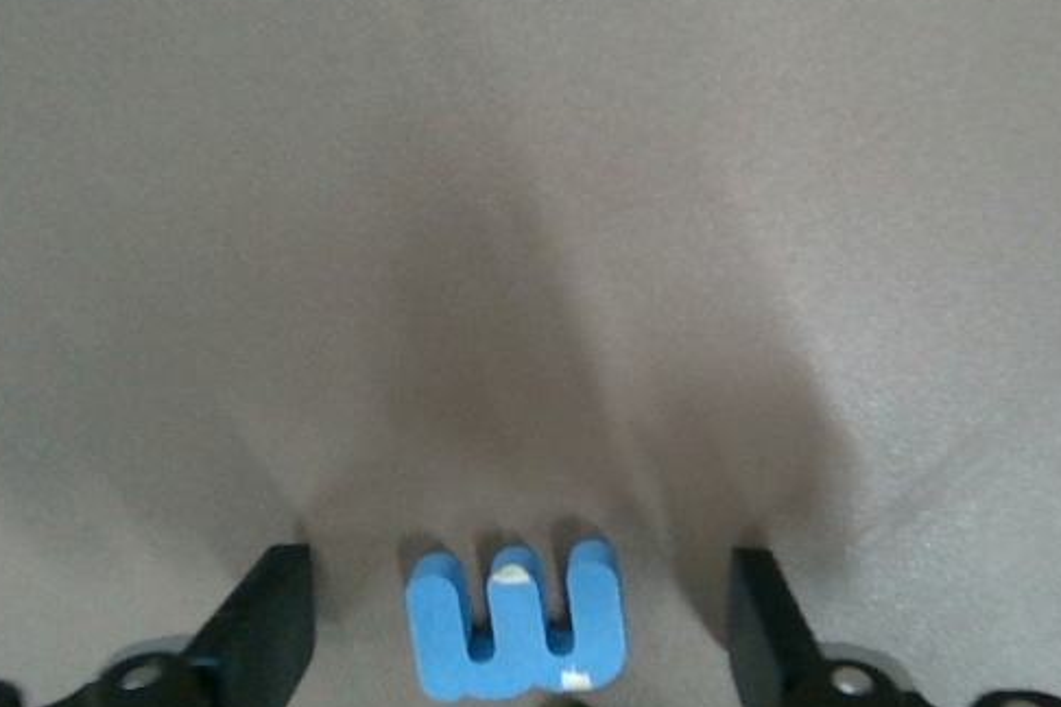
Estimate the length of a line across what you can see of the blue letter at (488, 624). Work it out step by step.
Real size ≈ 3.6 cm
Opposite edges: (410, 631), (623, 613)
Size in pixels = √((623 − 410)² + (631 − 613)²) = 214 px
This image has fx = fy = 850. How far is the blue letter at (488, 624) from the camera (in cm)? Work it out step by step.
Depth = focal length × real size ÷ size in pixels = 850 × 3.6 ÷ 214 = 14.3 cm
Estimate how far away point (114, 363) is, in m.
0.147
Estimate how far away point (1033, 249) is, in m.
0.135
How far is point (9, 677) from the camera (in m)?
0.157
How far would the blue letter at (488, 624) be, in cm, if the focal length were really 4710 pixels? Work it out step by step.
Depth = focal length × real size ÷ size in pixels = 4710 × 3.6 ÷ 214 = 79.2 cm
